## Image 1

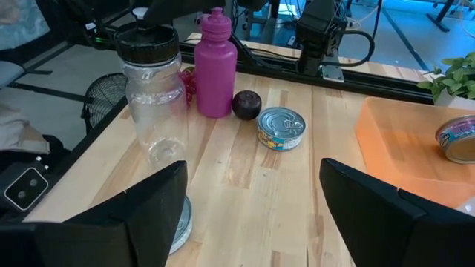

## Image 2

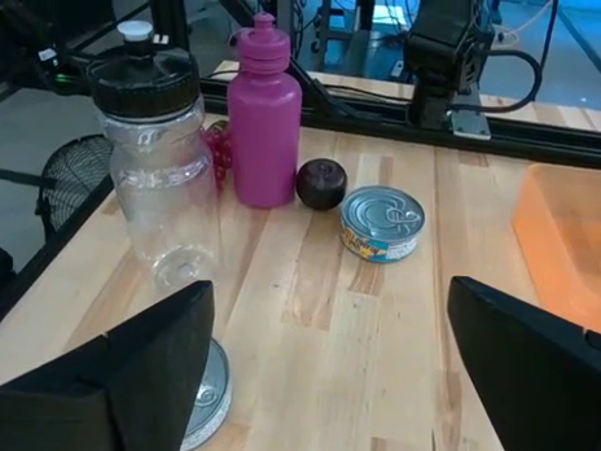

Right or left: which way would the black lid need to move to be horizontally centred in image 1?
right

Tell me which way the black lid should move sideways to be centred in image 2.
right

